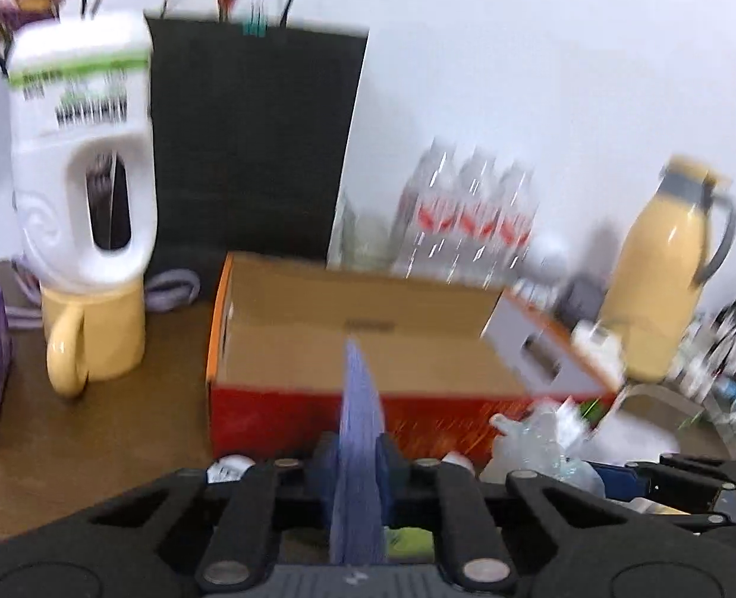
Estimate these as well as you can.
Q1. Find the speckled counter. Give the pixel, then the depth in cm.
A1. This image doesn't seem to have a speckled counter in it.

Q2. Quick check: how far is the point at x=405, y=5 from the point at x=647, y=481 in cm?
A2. 58.9 cm

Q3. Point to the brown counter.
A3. x=63, y=458

